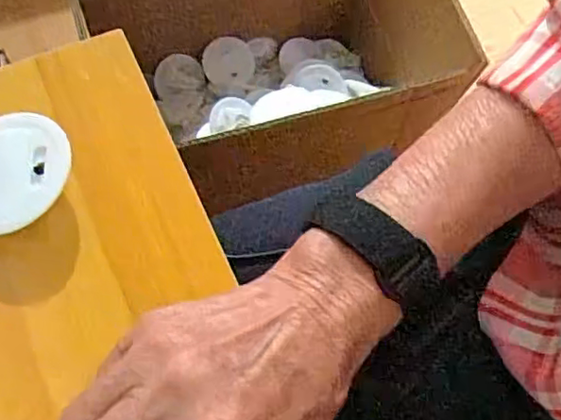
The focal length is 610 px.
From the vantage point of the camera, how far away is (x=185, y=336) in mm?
211

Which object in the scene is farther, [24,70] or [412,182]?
[24,70]

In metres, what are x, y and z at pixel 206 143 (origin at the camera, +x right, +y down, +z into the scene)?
(-0.067, -0.059, 0.551)

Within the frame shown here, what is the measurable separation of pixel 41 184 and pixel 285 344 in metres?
0.151

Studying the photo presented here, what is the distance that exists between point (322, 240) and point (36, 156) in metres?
0.149

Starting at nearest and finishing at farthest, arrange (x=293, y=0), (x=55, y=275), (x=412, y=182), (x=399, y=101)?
(x=412, y=182)
(x=55, y=275)
(x=399, y=101)
(x=293, y=0)

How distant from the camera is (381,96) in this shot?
0.586m

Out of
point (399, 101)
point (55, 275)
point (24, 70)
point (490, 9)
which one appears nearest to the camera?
point (55, 275)

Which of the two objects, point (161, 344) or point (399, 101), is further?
point (399, 101)

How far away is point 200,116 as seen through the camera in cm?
77.6

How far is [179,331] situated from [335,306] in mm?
63

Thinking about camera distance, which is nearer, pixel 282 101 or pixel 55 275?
pixel 55 275

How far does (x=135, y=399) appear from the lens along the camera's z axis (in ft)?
0.662

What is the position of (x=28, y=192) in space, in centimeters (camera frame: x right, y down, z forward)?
(-12.1, -0.9, 29.1)

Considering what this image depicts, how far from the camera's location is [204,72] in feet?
2.683

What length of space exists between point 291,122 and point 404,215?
325 millimetres

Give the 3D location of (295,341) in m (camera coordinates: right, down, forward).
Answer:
(0.005, 0.048, 0.224)

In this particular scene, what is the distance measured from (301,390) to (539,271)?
0.586 ft

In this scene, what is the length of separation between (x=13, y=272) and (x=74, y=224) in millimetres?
37

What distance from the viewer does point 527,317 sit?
0.318 m

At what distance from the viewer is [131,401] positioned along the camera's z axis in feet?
0.665

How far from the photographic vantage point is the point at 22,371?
0.277 meters

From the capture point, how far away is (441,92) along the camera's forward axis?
0.599m
